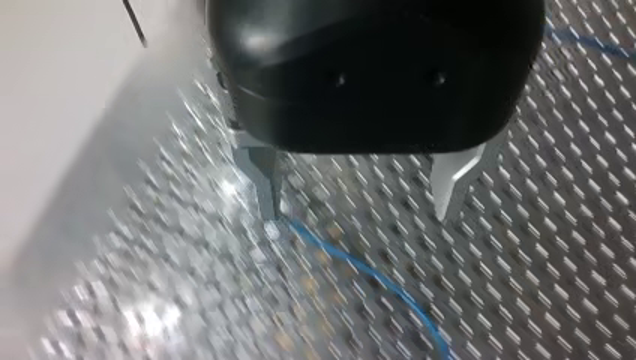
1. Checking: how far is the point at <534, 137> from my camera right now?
33.5 centimetres
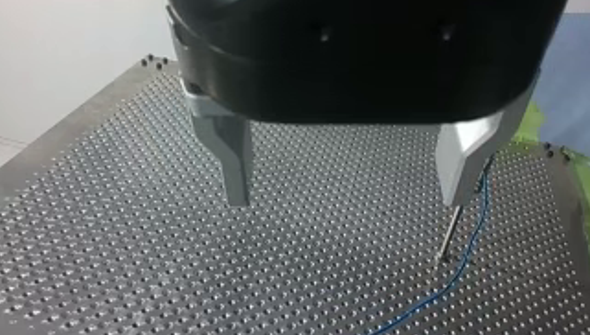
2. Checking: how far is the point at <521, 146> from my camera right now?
100.5 centimetres
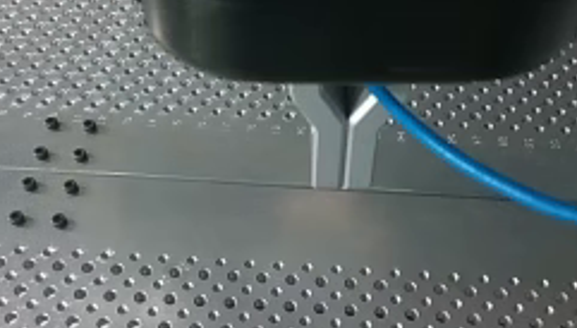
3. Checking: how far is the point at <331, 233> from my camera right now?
51.8 centimetres
